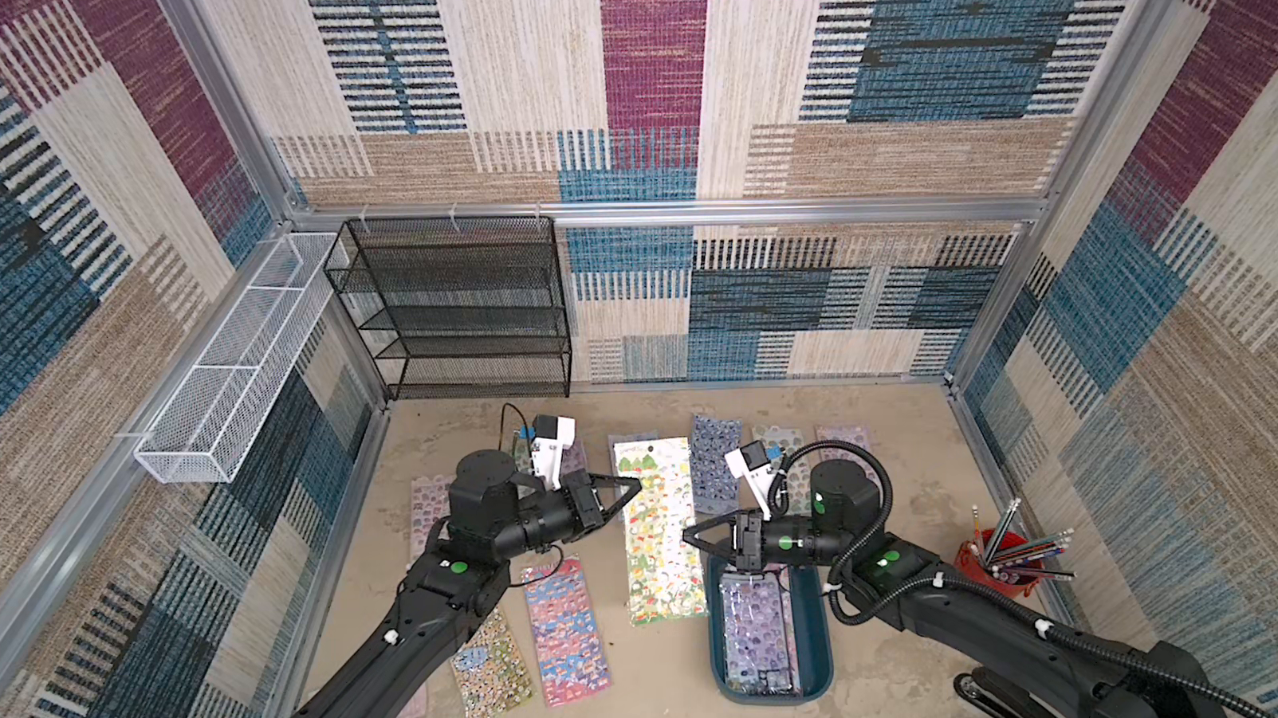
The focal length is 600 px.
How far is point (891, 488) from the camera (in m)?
0.64
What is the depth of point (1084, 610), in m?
0.93
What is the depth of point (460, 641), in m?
0.56
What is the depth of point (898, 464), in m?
1.11
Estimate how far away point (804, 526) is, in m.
0.68
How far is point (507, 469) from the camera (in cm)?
59.3
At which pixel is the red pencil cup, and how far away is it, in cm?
(1019, 560), 87.0 cm
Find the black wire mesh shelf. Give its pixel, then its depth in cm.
(443, 305), 112.0 cm
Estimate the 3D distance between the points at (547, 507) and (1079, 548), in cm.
83.6
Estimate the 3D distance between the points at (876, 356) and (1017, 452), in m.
0.31
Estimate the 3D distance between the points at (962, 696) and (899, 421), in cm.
52.3
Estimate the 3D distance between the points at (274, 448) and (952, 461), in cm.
114.9
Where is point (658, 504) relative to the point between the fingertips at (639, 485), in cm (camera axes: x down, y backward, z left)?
2.5, -1.4, -2.2
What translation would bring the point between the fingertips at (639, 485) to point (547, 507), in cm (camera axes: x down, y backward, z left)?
1.8, 7.6, 9.9
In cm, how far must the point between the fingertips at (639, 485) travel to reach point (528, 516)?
14.9
